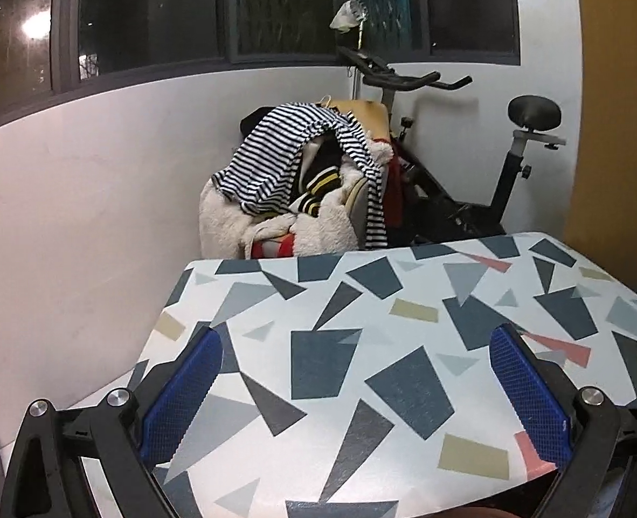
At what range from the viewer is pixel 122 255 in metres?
1.012

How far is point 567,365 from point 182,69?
1.437m

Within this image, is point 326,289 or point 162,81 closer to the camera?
point 326,289

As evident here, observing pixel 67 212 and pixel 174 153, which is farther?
pixel 174 153

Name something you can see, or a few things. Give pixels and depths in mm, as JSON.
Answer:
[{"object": "small table", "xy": [399, 305], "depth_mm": 584}, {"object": "exercise bike", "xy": [507, 180], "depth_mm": 1046}]

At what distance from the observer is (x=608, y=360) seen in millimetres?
355

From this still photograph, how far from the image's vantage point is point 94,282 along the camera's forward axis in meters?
0.950

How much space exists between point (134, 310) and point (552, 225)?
174.2 cm

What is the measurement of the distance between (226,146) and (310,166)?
439 millimetres

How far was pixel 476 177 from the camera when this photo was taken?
137.2 cm

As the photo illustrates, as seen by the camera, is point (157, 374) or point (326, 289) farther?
point (326, 289)

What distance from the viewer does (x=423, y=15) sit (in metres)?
1.276

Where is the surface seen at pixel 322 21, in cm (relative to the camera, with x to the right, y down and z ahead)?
(-1.1, -136.9, 157.5)

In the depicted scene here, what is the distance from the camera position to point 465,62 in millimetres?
1190

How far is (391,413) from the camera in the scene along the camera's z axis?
38.8 cm

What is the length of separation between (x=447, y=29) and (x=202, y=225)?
1.434 metres

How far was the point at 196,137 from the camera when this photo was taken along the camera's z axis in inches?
43.64

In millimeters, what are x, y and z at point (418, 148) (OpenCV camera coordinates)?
(491, -546, 1528)
